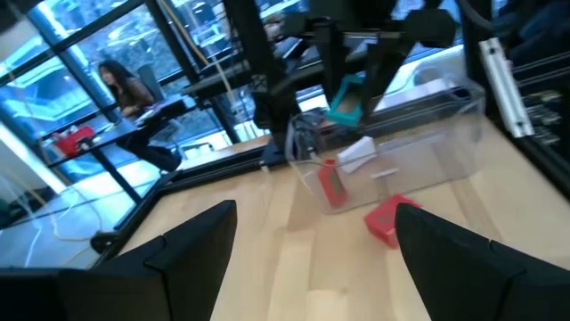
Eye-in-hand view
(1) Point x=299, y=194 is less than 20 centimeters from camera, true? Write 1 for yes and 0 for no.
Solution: 0
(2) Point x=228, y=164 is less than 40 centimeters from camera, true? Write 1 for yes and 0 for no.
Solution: 0
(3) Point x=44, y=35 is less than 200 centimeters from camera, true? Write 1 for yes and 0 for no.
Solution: 0
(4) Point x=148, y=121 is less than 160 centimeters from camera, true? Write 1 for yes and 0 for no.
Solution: 0
